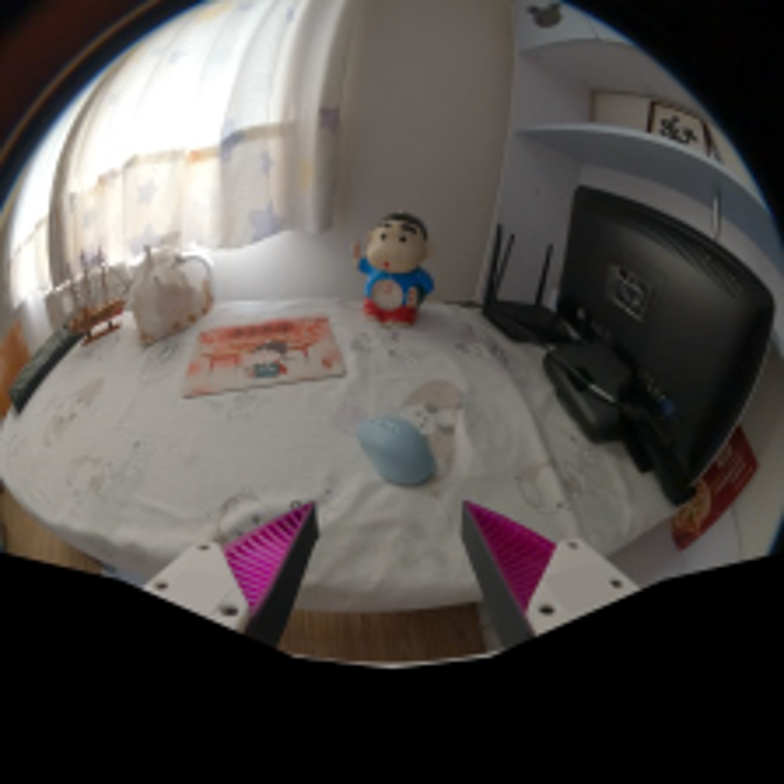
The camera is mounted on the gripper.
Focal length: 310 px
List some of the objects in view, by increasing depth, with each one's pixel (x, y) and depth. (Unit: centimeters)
- light blue computer mouse: [397, 449]; 32.7 cm
- white ceramic teapot: [162, 302]; 44.4 cm
- cartoon boy figurine: [267, 358]; 47.0 cm
- cartoon boy figurine: [397, 250]; 48.7 cm
- red cartoon placemat: [302, 348]; 50.1 cm
- black wireless router: [526, 323]; 62.2 cm

